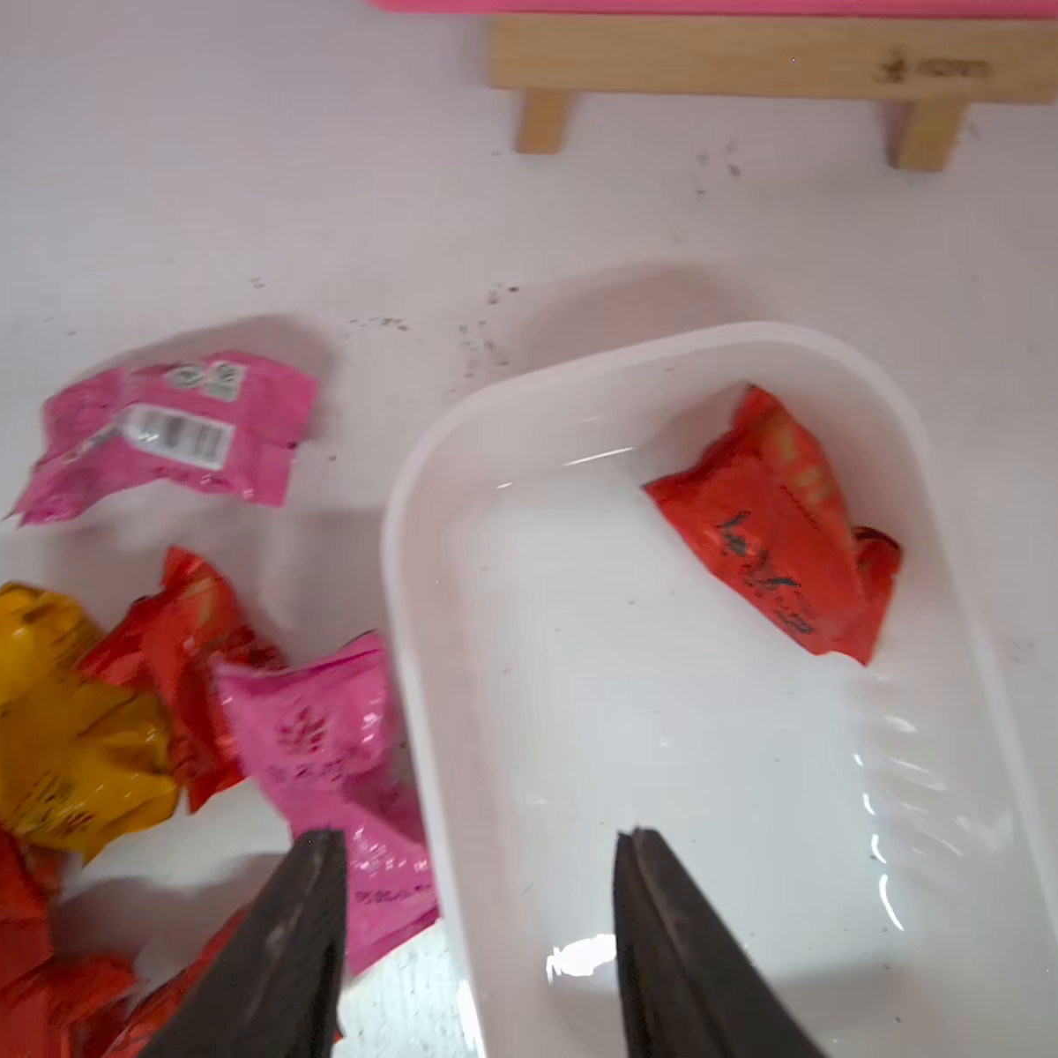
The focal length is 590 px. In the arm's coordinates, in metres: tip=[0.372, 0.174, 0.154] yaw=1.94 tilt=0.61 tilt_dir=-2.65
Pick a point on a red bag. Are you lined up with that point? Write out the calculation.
Red bag: pixel (757, 509)
Spot straight below the gripper: (527, 719)
Offset right in the image ≈ 0.080 m
Offset up in the image ≈ 0.073 m
Image right, in the arm's axes = (cos(yaw), sin(yaw)) = (cos(1.94), sin(1.94)) = (-0.361, 0.933)
Image up, in the arm's axes = (-sin(yaw), cos(yaw)) = (-0.933, -0.361)
Move = offset right × image right + offset up × image up = 0.080 × (-0.361, 0.933) + 0.073 × (-0.933, -0.361) = (-0.097, 0.048) m
Target = tip + move = (0.372, 0.174) + (-0.097, 0.048) = (0.275, 0.222) m
Distance to move = √((-0.097)² + 0.048²) = 0.108 m
Lined up (within 0.02 m)? 0.108 ≥ 0.02, so no
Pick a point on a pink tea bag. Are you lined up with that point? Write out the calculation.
Pink tea bag: pixel (204, 424)
Spot straight below the gripper: (527, 719)
Offset right in the image ≈ -0.115 m
Offset up in the image ≈ 0.100 m
Image right, in the arm's axes = (cos(yaw), sin(yaw)) = (cos(1.94), sin(1.94)) = (-0.361, 0.933)
Image up, in the arm's axes = (-sin(yaw), cos(yaw)) = (-0.933, -0.361)
Move = offset right × image right + offset up × image up = -0.115 × (-0.361, 0.933) + 0.100 × (-0.933, -0.361) = (-0.052, -0.143) m
Target = tip + move = (0.372, 0.174) + (-0.052, -0.143) = (0.320, 0.031) m
Distance to move = √((-0.052)² + (-0.143)²) = 0.152 m
Lined up (within 0.02 m)? 0.152 ≥ 0.02, so no
